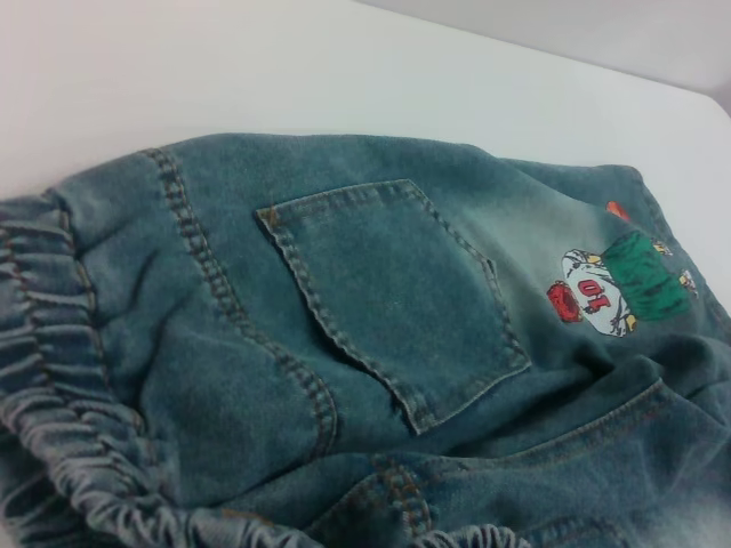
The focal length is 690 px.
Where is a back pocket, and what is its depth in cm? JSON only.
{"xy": [388, 297], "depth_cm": 31.3}
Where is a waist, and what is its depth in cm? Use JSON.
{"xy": [47, 343], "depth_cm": 20.6}
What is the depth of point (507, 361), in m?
0.33
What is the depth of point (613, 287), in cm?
44.1
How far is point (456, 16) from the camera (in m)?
0.50
